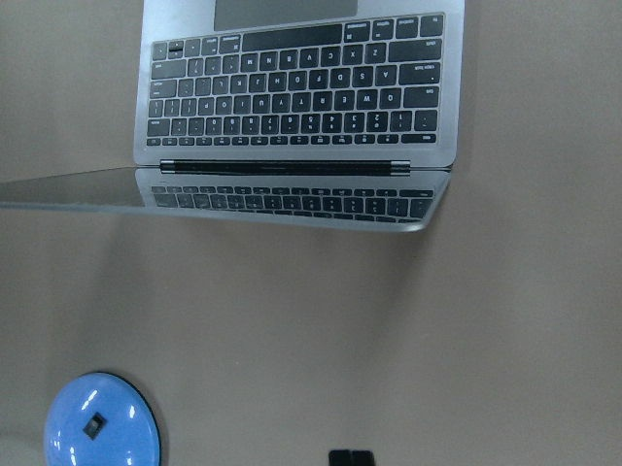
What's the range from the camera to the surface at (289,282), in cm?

About 40 centimetres.

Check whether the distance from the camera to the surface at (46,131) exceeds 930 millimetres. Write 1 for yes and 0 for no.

0

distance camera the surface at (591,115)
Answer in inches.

About 13 inches.

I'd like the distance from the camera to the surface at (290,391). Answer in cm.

About 39 centimetres.

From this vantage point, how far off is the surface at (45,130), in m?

About 0.50 metres.

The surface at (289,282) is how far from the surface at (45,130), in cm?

About 34 centimetres.

